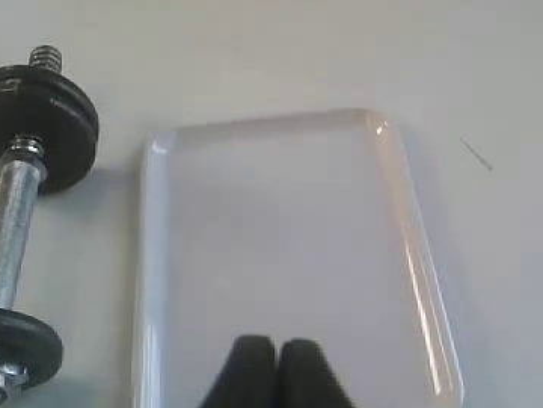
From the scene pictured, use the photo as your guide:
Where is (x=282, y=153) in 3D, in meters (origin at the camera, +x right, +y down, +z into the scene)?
(0.009, -0.040, 0.586)

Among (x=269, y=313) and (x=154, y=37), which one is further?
(x=154, y=37)

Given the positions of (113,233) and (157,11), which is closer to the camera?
(113,233)

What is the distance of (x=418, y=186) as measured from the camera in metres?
0.557

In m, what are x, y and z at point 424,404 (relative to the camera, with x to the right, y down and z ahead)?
(0.093, 0.121, 0.454)

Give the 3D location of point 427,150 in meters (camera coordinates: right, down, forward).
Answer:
(0.121, -0.042, 0.577)

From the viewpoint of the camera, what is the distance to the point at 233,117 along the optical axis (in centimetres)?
61.9

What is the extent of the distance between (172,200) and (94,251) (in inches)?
2.74

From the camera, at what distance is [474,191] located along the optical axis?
0.548 metres

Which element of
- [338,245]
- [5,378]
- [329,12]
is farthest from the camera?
[329,12]

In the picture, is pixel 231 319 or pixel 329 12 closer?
pixel 231 319

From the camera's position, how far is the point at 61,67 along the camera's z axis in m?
0.639

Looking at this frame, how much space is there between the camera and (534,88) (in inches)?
23.82

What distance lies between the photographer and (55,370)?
45.0 centimetres

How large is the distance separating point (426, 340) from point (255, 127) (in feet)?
0.735

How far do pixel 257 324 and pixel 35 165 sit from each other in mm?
191

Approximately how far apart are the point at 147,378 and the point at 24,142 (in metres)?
0.185

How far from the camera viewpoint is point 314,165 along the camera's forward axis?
0.576 metres

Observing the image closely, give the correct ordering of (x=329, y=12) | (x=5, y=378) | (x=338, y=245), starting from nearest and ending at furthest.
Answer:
(x=5, y=378) < (x=338, y=245) < (x=329, y=12)

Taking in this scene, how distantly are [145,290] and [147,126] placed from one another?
0.166 m

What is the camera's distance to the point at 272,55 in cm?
66.1

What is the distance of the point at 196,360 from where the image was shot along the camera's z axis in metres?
0.486

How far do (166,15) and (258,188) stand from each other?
9.27 inches
